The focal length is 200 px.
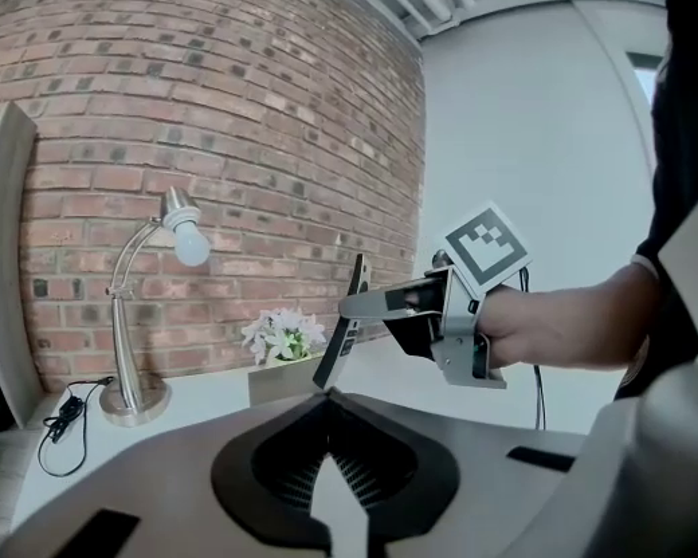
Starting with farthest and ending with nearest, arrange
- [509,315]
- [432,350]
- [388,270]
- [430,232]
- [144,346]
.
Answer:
[430,232], [388,270], [144,346], [432,350], [509,315]

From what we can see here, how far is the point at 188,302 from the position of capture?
15.23 inches

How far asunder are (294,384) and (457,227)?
0.30m

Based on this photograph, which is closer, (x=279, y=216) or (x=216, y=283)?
(x=216, y=283)

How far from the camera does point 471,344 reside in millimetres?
164

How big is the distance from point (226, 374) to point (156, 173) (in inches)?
20.47

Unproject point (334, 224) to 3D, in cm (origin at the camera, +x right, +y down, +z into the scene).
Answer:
(-4.5, -18.0, 65.9)

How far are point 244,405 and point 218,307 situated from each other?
0.25 m

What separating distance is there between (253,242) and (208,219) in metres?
0.12

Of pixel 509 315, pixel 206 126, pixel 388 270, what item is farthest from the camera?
pixel 388 270

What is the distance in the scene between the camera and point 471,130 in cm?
86.0

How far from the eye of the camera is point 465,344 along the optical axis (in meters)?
0.17

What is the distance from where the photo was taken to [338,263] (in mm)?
695

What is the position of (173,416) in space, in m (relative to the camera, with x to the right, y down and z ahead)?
(-0.339, 0.267, 0.257)

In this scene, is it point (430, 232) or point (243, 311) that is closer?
point (243, 311)

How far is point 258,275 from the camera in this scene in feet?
1.65

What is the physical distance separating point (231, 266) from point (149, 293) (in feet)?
0.67

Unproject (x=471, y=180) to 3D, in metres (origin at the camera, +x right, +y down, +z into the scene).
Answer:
(0.599, -0.482, 0.883)

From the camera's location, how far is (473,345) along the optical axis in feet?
0.54

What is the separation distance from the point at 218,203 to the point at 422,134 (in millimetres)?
1089

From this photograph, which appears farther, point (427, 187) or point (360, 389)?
point (427, 187)

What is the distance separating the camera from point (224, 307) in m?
0.45

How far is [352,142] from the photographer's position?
2.164 ft
